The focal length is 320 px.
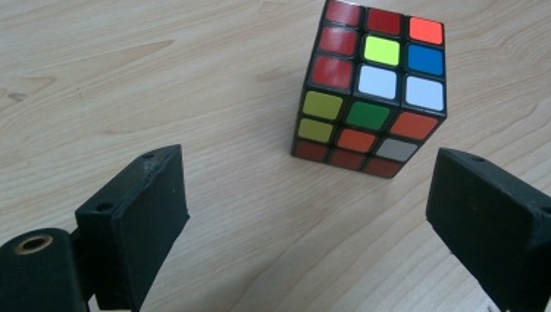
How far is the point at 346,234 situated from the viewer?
152mm

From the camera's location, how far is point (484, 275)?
0.08 metres

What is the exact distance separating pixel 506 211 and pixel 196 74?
6.76 inches

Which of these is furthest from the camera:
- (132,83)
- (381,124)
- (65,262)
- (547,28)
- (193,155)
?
(547,28)

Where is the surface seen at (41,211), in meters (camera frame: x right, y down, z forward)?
(-0.110, 0.026, 0.150)

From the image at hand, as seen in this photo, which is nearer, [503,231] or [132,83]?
[503,231]

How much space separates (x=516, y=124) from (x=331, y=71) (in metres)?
0.14

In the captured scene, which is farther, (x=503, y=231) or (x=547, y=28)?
(x=547, y=28)

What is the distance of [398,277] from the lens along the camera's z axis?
0.14 m

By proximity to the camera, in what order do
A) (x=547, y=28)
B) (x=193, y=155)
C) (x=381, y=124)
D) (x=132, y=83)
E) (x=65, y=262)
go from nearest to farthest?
(x=65, y=262), (x=381, y=124), (x=193, y=155), (x=132, y=83), (x=547, y=28)

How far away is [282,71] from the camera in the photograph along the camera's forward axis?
200 mm

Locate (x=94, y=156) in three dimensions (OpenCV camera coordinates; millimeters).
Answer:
(-93, 0, 165)

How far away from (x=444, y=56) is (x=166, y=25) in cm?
17.2

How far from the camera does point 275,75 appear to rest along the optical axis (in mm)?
198

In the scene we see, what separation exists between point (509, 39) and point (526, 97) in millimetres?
55

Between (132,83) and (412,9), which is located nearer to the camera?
(132,83)

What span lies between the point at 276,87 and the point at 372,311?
129 mm

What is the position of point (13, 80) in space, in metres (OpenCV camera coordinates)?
(-0.153, -0.044, 0.186)

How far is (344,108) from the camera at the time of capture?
128mm

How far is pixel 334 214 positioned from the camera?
0.16 meters

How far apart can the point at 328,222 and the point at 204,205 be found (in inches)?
2.38

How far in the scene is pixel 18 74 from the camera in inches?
7.39

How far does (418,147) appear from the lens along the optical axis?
13.9cm
